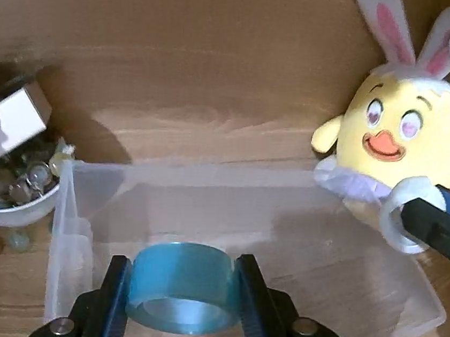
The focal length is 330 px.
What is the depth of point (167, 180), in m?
0.241
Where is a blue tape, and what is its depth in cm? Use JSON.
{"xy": [183, 288], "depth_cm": 9.2}
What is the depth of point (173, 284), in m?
0.093
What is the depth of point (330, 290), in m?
0.264
